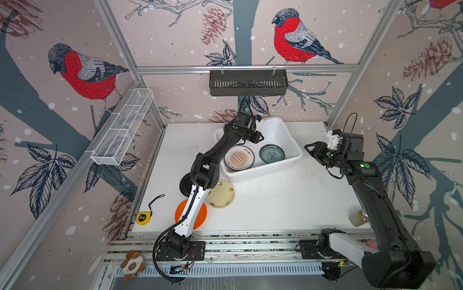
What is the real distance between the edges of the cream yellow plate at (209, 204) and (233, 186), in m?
0.147
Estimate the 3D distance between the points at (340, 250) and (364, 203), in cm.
19.2
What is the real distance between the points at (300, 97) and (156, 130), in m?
1.019
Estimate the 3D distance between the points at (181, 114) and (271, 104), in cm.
62.5
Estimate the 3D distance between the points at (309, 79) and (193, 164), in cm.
83.7
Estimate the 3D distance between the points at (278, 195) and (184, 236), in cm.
49.0
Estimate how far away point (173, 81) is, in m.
1.014
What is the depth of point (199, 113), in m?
1.214
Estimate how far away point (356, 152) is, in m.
0.559
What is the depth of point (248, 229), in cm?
81.0
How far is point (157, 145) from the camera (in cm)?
118.4
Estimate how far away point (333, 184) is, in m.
0.943
